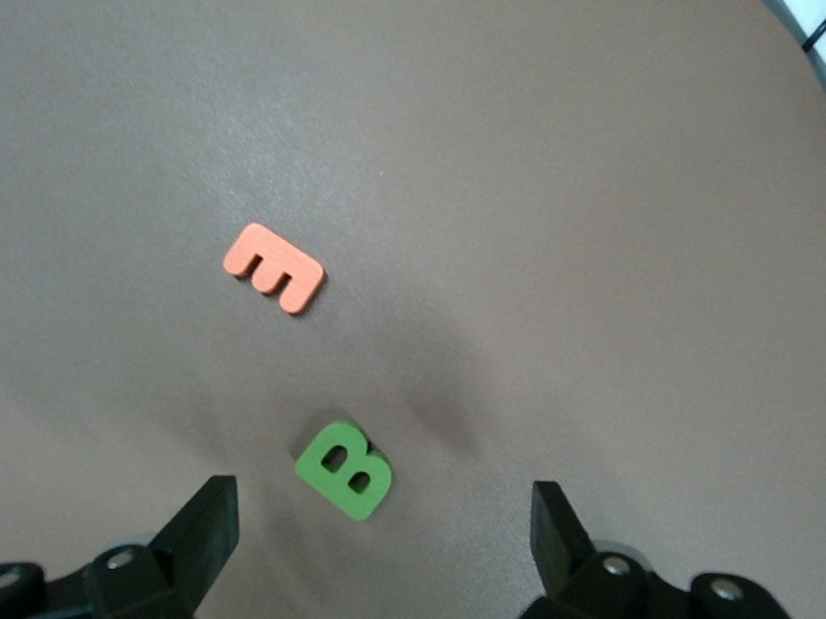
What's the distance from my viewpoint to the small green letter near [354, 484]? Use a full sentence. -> In camera coordinates, the small green letter near [354, 484] has a depth of 0.177 m.
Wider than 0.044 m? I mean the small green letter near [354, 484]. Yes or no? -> no
